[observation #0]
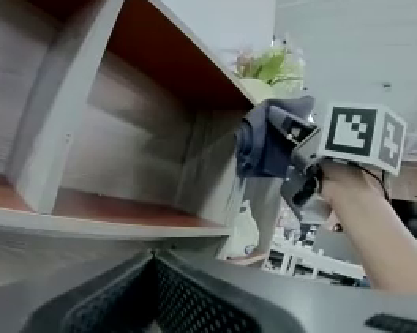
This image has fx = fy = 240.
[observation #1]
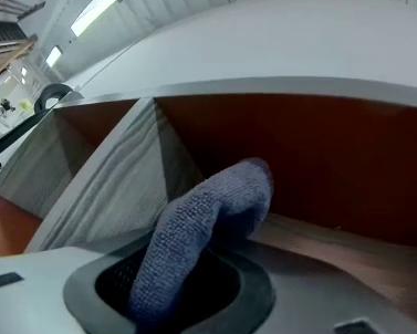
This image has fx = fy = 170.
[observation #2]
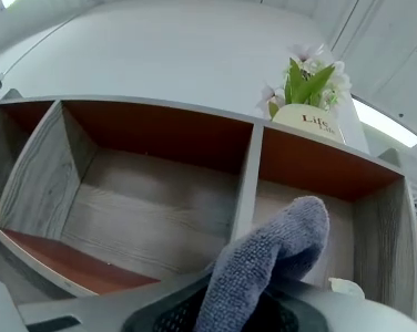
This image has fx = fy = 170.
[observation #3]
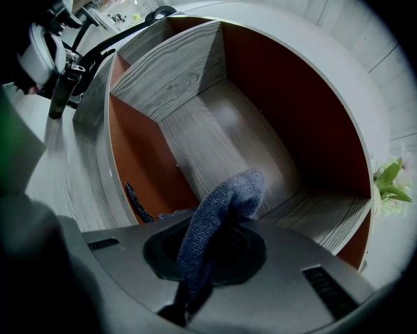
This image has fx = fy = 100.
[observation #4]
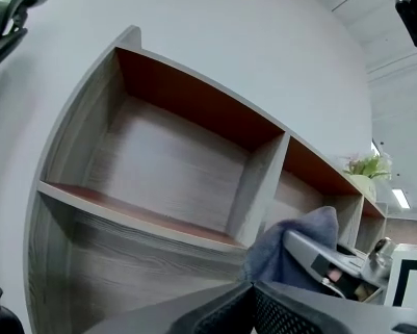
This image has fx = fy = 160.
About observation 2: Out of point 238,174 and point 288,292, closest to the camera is point 288,292.
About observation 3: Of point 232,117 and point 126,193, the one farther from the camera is point 232,117.
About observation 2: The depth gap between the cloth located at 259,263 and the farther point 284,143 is 145 millimetres.
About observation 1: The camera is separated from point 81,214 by 61 millimetres.
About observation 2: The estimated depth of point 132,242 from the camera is 251 millimetres.
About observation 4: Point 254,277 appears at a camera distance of 147 millimetres.
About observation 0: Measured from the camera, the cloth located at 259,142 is 381 millimetres away.
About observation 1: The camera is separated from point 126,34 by 1524 millimetres.
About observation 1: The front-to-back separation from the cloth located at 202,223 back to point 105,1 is 939 millimetres.
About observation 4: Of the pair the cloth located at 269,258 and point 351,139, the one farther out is point 351,139.
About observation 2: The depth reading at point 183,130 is 236 millimetres.
